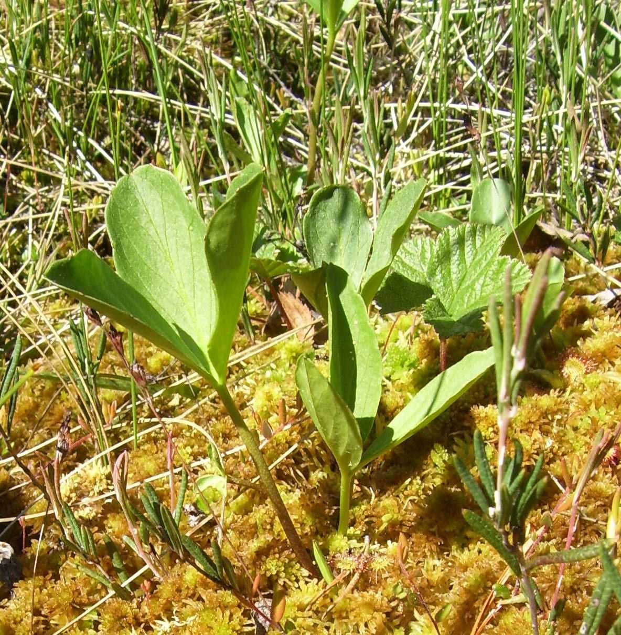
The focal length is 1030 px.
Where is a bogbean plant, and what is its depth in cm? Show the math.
Location: (179, 284)
Edges: (131, 173), (309, 570)
Apparent size = sqrt((309 - 131)^2 + (570 - 173)^2) = 435 px
Physical size: about 12.9 cm
Depth = focal length * physical size / apparent size = 1030 * 12.9 / 435 = 30.5 cm
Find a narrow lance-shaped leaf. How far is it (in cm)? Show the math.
Location: (232, 262)
Edges: (216, 378), (250, 165)
Apparent size = sqrt((250 - 216)^2 + (378 - 165)^2) = 216 px
Physical size: about 5.9 cm
Depth = focal length * physical size / apparent size = 1030 * 5.9 / 216 = 28.1 cm
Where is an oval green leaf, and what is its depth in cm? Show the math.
Location: (431, 402)
Edges: (360, 462), (492, 349)
Apparent size = sqrt((492 - 360)^2 + (462 - 349)^2) = 174 px
Physical size: about 5.3 cm
Depth = focal length * physical size / apparent size = 1030 * 5.3 / 174 = 31.4 cm
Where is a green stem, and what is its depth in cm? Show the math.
Location: (266, 479)
Edges: (221, 386), (316, 576)
Apparent size = sqrt((316 - 221)^2 + (576 - 386)^2) = 212 px
Physical size: about 6.4 cm
Depth = focal length * physical size / apparent size = 1030 * 6.4 / 212 = 31.1 cm
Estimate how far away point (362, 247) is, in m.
0.354
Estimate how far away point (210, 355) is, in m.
0.300
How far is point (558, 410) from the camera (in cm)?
37.9
